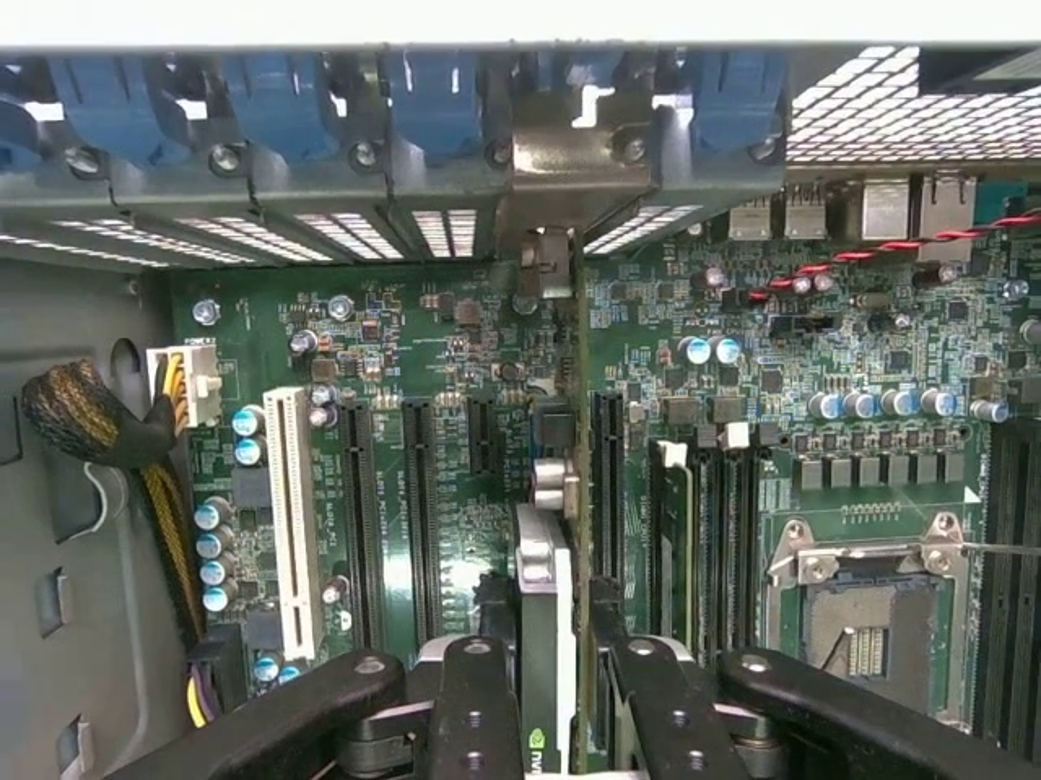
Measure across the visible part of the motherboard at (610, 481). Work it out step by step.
True span ~ 27.5 cm
Endpoints: (192, 481), (986, 481)
Span in the image = 986 - 192 = 794 px
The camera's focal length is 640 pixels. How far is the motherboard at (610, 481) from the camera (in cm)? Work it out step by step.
Depth = focal length * true span / span in the image = 640 * 27.5 / 794 = 22.2 cm
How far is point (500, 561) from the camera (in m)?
0.217
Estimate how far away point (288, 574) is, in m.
0.199
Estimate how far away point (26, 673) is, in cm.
14.1
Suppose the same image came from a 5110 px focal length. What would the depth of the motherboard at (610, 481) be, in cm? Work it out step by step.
Depth = focal length * true span / span in the image = 5110 * 27.5 / 794 = 177.0 cm
